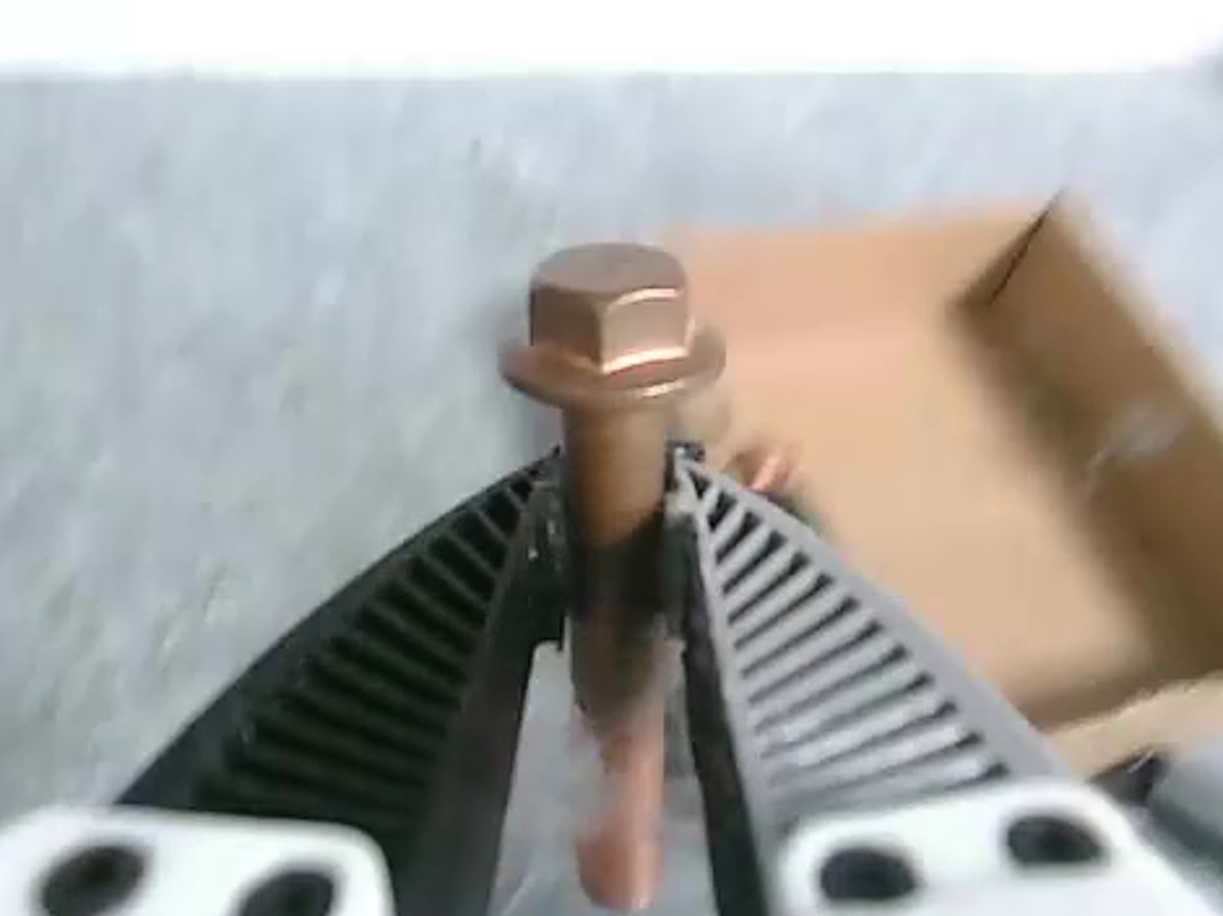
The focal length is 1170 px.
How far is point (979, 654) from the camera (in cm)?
31.5
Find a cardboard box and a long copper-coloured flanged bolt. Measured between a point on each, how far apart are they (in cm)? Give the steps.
Cardboard box: at (1013, 459), depth ≈ 36.7 cm
Long copper-coloured flanged bolt: at (615, 350), depth ≈ 10.8 cm
Gap across the image ≈ 12.4 cm
Depth gap = 36.7 - 10.8 = 25.9 cm
Distance = sqrt(gap across the image^2 + depth gap^2) = sqrt(12.4^2 + 25.9^2) = 28.7 cm
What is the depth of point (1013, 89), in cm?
53.3
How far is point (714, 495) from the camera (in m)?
0.12
